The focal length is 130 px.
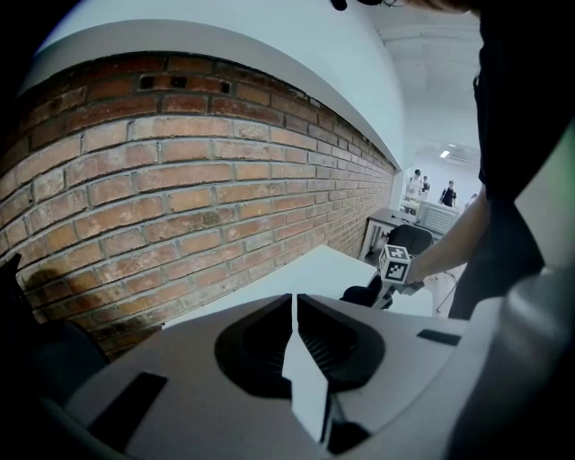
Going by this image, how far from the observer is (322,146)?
0.554m

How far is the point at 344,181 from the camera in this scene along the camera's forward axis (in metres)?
0.778

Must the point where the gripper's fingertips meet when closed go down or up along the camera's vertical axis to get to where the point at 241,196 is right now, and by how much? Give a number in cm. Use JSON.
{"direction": "up", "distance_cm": 15.1}

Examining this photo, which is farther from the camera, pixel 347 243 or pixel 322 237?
pixel 347 243

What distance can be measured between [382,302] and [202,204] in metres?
0.562

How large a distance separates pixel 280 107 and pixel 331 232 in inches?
27.52

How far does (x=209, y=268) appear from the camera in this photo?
36.7 cm

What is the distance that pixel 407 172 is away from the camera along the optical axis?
2.199 m

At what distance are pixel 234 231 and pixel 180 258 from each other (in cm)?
16.9

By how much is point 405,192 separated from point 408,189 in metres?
0.119

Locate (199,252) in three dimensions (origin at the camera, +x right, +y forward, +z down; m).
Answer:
(-0.247, 0.336, 0.062)

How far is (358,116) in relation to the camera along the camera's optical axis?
47.2cm

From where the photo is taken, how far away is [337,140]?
2.011ft

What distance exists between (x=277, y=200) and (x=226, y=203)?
7.05 inches

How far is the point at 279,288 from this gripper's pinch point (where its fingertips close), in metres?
0.404

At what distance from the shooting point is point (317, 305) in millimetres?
86

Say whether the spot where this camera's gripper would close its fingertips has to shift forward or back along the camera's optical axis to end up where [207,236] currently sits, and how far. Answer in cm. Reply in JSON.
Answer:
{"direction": "forward", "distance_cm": 23.3}

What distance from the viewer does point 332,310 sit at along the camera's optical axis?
0.077 m

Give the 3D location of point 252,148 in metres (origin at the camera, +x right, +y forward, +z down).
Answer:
(-0.107, 0.352, -0.235)

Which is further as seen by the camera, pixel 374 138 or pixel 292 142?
pixel 374 138

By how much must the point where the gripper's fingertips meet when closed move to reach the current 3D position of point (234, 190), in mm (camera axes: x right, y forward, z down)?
(-162, 248, -165)

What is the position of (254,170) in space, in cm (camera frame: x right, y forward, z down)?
(-10.2, 38.0, -17.8)

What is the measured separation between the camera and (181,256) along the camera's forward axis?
303 mm

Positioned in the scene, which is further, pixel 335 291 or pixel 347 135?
pixel 347 135

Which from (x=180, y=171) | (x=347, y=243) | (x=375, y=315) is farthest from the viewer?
(x=347, y=243)

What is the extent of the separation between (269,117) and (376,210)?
70.37 inches

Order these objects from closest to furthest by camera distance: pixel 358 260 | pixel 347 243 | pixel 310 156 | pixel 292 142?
1. pixel 292 142
2. pixel 310 156
3. pixel 358 260
4. pixel 347 243
